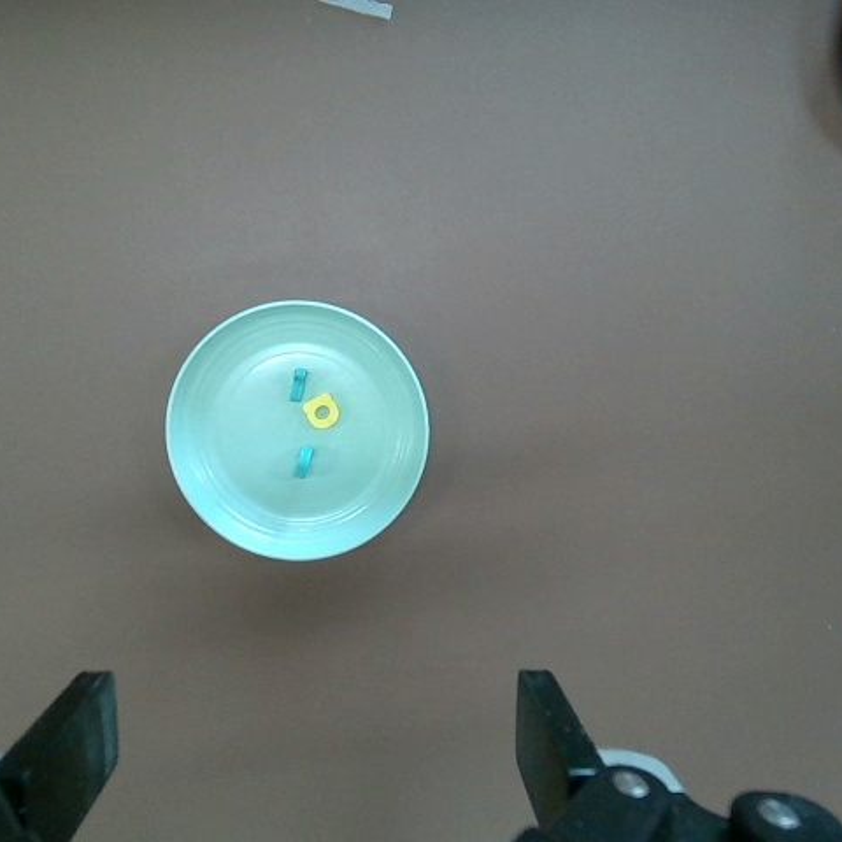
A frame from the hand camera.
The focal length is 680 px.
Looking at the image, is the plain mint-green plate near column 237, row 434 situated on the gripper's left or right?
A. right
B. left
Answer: B. left
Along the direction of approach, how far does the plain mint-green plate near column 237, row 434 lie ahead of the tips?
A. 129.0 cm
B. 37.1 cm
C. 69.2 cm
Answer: B. 37.1 cm
